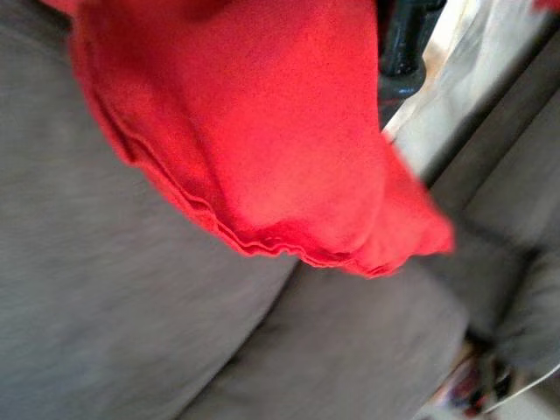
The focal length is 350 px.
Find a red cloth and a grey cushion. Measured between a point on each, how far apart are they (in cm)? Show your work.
Red cloth: pixel (283, 157), depth ≈ 6.6 cm
Grey cushion: pixel (529, 330), depth ≈ 83.6 cm
Gap across the image ≈ 67.5 cm
Depth gap = 83.6 - 6.6 = 77.0 cm
Straight-line distance = √(gap across the image² + depth gap²) = √(67.5² + 77.0²) = 102.4 cm
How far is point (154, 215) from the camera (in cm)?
31.2
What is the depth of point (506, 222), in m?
0.917
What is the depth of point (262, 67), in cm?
6.1
